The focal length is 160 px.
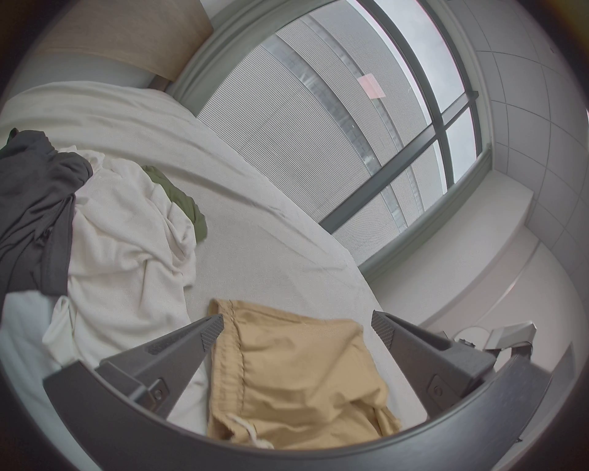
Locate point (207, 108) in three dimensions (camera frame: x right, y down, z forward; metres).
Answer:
(-0.566, -0.825, 0.778)

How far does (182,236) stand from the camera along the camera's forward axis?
17.7 cm

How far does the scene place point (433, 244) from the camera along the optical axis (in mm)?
1584

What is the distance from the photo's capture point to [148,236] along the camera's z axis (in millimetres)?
123

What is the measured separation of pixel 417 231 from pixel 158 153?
2.147 meters

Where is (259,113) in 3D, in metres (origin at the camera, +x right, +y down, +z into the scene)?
(-0.236, -0.823, 0.896)

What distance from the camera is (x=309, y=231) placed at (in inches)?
32.91

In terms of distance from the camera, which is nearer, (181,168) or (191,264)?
(191,264)

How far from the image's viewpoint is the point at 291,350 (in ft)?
0.558

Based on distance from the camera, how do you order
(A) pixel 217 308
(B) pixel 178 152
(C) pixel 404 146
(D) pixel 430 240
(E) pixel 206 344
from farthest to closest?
(D) pixel 430 240, (C) pixel 404 146, (B) pixel 178 152, (A) pixel 217 308, (E) pixel 206 344

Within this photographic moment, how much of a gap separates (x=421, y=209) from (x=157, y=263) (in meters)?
2.165

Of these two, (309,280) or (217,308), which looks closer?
(217,308)

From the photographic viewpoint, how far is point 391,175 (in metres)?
1.201

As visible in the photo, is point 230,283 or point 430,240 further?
point 430,240

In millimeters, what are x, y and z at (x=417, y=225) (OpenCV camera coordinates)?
(1378, -109, 1502)

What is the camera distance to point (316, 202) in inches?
54.67

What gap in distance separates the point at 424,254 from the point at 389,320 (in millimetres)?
2201

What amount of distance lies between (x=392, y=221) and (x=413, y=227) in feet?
0.975

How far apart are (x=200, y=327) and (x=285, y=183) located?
49.00 inches

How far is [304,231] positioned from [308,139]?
751 mm

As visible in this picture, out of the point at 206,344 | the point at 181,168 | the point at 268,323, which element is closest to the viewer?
the point at 206,344

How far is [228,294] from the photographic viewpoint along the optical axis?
21.8 centimetres

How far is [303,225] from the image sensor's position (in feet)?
2.713
